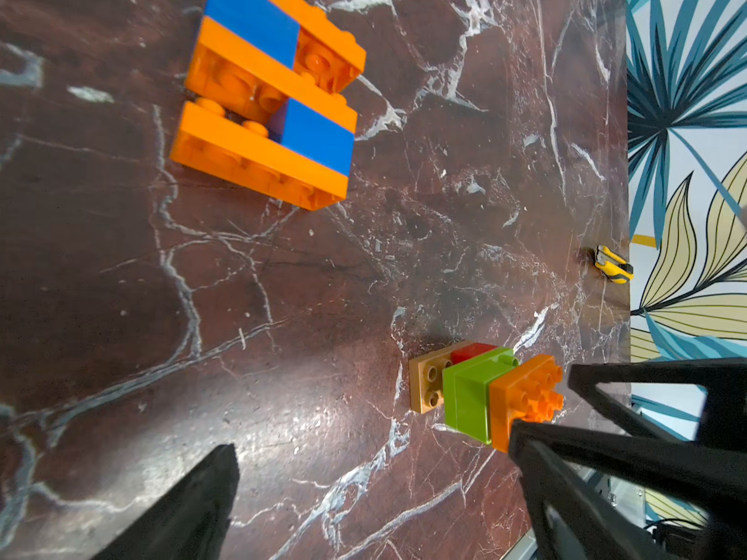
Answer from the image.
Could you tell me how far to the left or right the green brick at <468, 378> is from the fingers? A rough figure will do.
About 5 cm to the right.
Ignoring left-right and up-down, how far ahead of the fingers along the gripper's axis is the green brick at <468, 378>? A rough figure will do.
7 cm from the fingertips.
